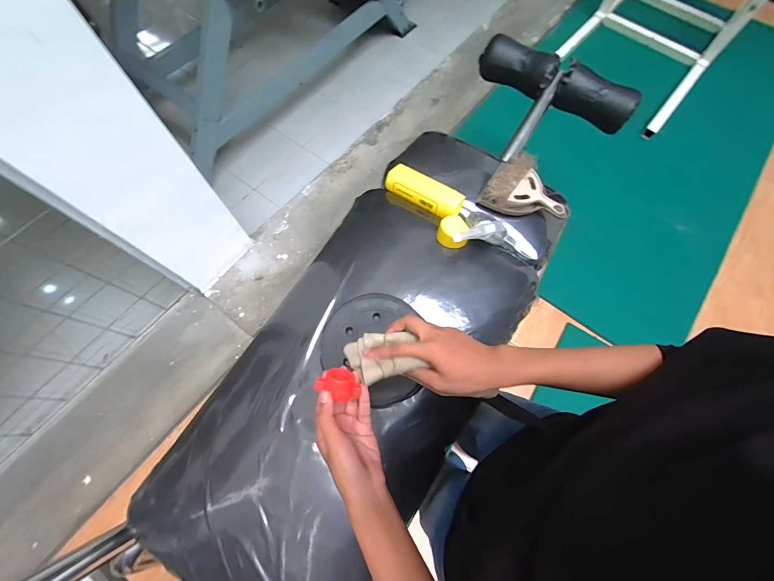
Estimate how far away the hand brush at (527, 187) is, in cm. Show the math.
Opposite edges: (477, 202), (565, 203)
Actual size parallel to the image plane ~ 20.9 cm
Size in pixels = sqrt((565 - 477)**2 + (203 - 202)**2) = 88 px
Focal length ~ 330 px
Distance from the camera = focal length * actual size / size in pixels = 330 * 20.9 / 88 = 78.4 cm
